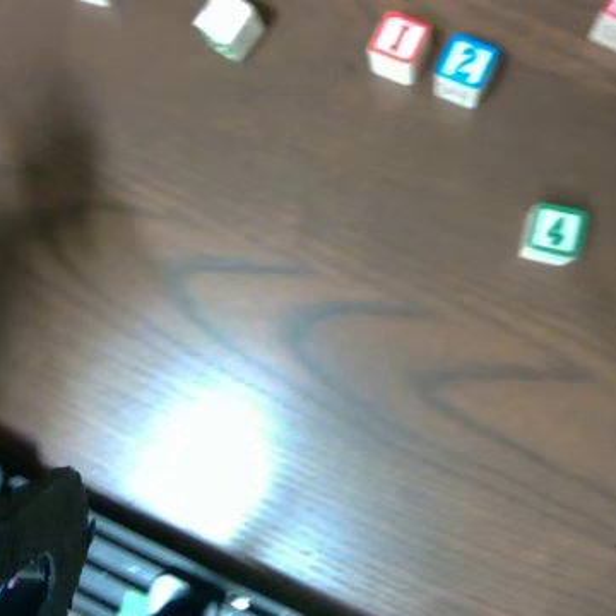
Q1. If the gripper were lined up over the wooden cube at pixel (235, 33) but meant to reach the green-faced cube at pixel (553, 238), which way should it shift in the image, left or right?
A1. right

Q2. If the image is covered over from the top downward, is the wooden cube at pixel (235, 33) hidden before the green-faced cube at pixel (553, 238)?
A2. yes

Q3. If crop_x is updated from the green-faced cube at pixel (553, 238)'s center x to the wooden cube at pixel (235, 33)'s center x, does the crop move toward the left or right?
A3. left

